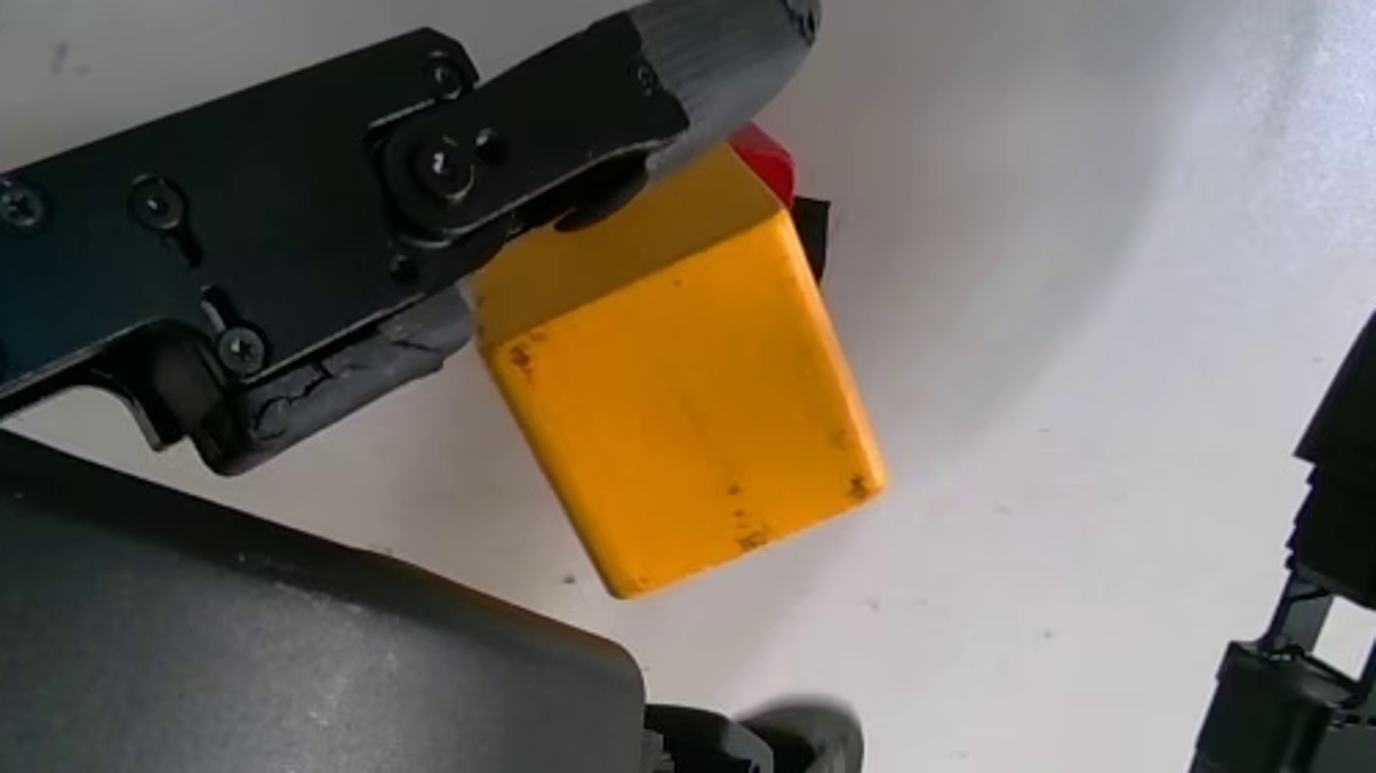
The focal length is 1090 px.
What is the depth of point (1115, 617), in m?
0.294
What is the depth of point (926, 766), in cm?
31.4
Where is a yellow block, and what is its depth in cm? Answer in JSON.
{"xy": [661, 350], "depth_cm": 15.1}
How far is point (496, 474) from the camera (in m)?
0.268
